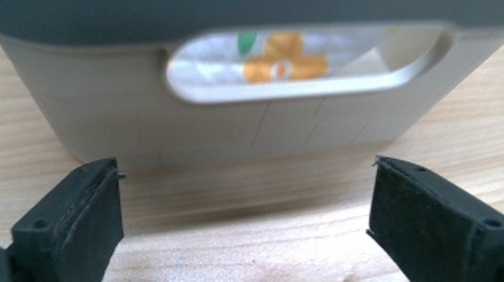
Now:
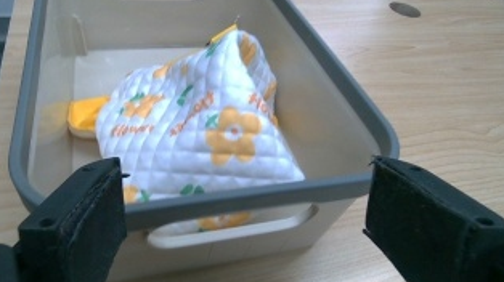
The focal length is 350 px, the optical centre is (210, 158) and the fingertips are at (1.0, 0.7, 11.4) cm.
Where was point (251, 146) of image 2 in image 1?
out of view
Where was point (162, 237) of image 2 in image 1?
[190, 86]
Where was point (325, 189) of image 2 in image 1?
out of view
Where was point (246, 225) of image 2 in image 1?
[320, 79]
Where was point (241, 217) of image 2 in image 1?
[312, 70]
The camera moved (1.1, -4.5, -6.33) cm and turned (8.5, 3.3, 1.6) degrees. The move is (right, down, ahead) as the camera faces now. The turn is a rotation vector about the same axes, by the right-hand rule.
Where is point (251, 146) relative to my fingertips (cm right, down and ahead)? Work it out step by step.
Same point in image 1: out of view, so can't triangulate
Depth ≈ 17.8 cm
Right of the camera = (x − centre x) × depth / focal length = (251 − 210) × 17.8 / 350 = 2.1 cm
Down from the camera = (y − centre y) × depth / focal length = (146 − 158) × 17.8 / 350 = -0.6 cm
Offset = (right, down, depth) − fingertips = (2.1, -0.6, 17.8) − (1.0, 0.7, 11.4) = (1.1, -1.3, 6.4) cm
If I closed now, would that point be between the fingertips? no
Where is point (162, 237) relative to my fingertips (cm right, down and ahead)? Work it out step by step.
Same point in image 1: (190, 86)
Lens distortion: small
Without the rotation = (190, 86) rotated by (-8.5, -3.3, -1.6) degrees = (169, 140)
Disparity in y = 140 − 237 = -97 px
Pixels from centre = 140 − 158 = -18 px
Depth = (focal length × move down − pixels from centre × move ahead) / disparity = (350 × (-4.5) − (-18) × (-6.33)) / (-97) = (-1575 − 113.94) / (-97) = -1688.94 / (-97) = 17.4 cm
Right of the camera = (x − centre x) × depth / focal length = (162 − 210) × 17.4 / 350 = -2.4 cm
Down from the camera = (y − centre y) × depth / focal length = (237 − 158) × 17.4 / 350 = 3.9 cm
Offset = (right, down, depth) − fingertips = (-2.4, 3.9, 17.4) − (1.0, 0.7, 11.4) = (-3.4, 3.2, 6.0) cm
If I closed now, would that point be between the fingertips? no
